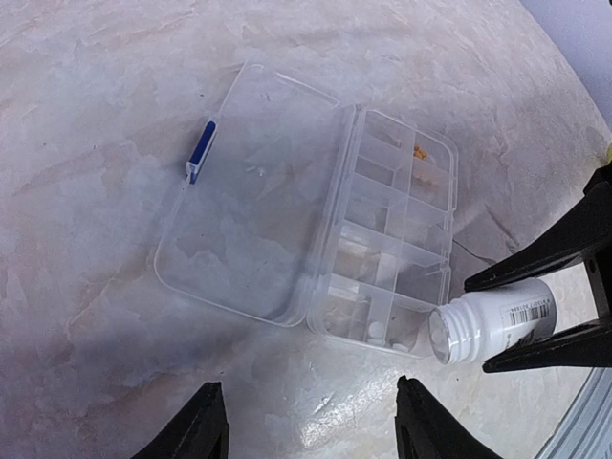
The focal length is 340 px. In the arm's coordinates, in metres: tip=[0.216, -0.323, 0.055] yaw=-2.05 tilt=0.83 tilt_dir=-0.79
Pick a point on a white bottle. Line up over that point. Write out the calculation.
White bottle: pixel (481, 324)
Spot straight below the gripper: (274, 379)
Gap right in the picture ≈ 0.073 m
Gap up in the picture ≈ 0.019 m
Picture right, in the arm's axes = (cos(yaw), sin(yaw)) = (cos(-2.05), sin(-2.05)) = (-0.461, -0.887)
Picture up, in the arm's axes = (-sin(yaw), cos(yaw)) = (0.887, -0.461)
Move = gap right · picture right + gap up · picture up = 0.073 · (-0.461, -0.887) + 0.019 · (0.887, -0.461) = (-0.017, -0.074) m
New position = tip + move = (0.216, -0.323) + (-0.017, -0.074) = (0.199, -0.397) m
Length of the move = √((-0.017)² + (-0.074)²) = 0.076 m
Lined up to begin with (within 0.02 m)? 0.076 ≥ 0.02, so no
